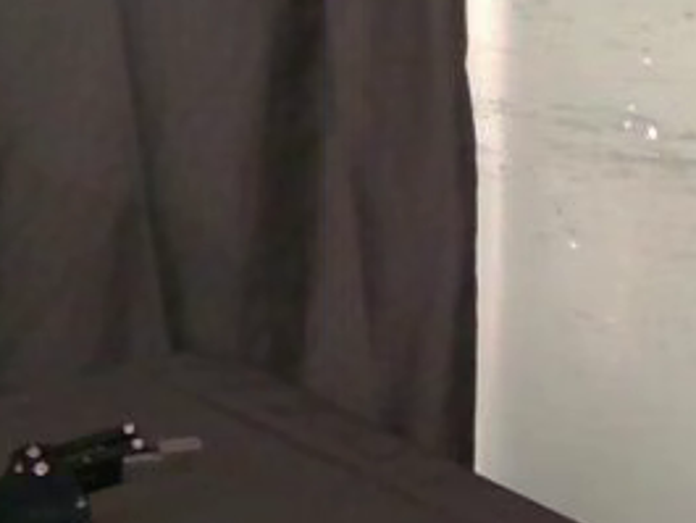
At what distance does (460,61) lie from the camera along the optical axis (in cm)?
96.9

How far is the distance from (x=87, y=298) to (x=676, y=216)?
19.69 inches

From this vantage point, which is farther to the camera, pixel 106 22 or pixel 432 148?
pixel 432 148

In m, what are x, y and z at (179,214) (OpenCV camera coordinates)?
(-0.142, -0.040, 0.910)

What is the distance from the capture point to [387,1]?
0.937 m

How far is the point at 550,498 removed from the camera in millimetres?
1062

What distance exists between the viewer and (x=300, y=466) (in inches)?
27.91

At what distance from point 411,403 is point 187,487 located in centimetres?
38.4

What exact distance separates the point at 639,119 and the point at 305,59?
0.297 m

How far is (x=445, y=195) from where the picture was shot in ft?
3.236

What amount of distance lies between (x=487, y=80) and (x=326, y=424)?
407 millimetres

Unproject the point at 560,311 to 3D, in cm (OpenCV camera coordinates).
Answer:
(20.8, 4.9, 99.4)

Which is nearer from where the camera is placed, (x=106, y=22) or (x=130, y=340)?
(x=106, y=22)

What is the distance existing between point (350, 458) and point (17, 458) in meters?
0.319

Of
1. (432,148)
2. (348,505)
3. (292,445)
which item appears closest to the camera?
(348,505)

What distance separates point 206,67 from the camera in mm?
886

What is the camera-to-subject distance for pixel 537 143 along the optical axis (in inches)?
38.40

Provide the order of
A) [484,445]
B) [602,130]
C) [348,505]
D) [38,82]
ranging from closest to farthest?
[348,505]
[38,82]
[602,130]
[484,445]

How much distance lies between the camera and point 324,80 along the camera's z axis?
0.947m

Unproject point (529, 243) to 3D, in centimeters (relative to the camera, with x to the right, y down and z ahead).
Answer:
(18.0, -1.8, 101.2)

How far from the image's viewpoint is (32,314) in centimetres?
86.8

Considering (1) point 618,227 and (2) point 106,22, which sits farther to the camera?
(1) point 618,227

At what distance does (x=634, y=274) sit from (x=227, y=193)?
1.209 feet
